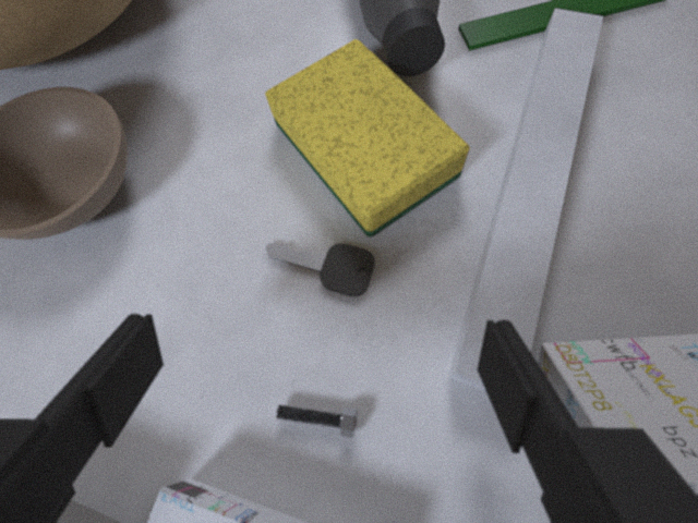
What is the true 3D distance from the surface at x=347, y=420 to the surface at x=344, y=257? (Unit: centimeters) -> About 7cm.
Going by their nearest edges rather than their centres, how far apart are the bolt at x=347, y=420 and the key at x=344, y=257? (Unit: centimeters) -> About 5cm.
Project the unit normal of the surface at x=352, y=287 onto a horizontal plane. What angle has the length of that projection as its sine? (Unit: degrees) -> About 0°.
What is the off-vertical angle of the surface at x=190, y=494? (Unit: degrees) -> About 1°.
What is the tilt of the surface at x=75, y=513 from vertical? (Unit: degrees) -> About 0°.
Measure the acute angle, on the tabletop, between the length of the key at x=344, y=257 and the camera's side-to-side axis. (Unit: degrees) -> About 18°.
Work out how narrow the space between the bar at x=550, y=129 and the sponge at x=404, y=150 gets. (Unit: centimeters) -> About 2cm.
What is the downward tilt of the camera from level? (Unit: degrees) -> About 68°.
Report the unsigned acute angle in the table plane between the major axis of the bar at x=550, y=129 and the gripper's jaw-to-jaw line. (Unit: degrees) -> About 70°.
